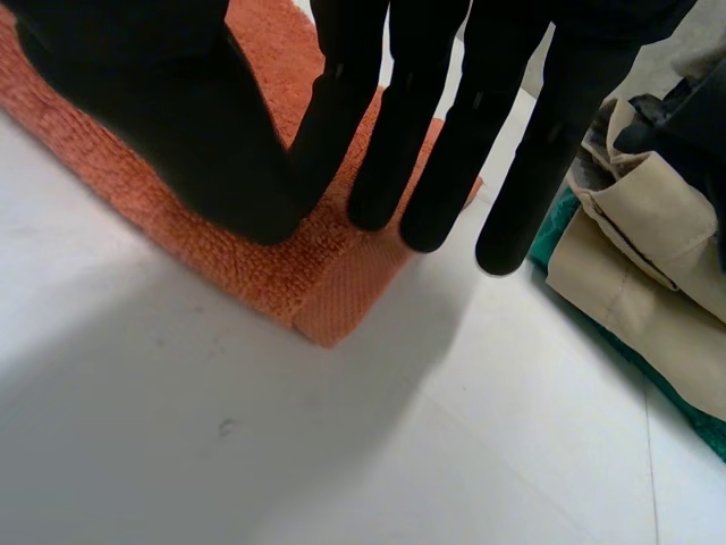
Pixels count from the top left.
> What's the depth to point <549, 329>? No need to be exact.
From the look of it, point <549, 329> is 208 millimetres from the camera.
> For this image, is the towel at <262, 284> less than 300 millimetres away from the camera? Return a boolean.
true
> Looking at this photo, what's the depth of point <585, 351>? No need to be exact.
The range from the camera to point <585, 351> is 209 millimetres.
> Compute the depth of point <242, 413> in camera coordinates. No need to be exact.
The camera sees point <242, 413> at a depth of 116 millimetres.
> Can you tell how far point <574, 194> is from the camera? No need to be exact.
The range from the camera to point <574, 194> is 226 millimetres.
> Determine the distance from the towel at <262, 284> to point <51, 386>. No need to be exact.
The estimated distance from point <51, 386> to the towel at <262, 284> is 59 millimetres.
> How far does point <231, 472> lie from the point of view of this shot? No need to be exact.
The distance from the camera to point <231, 472> is 107 millimetres.
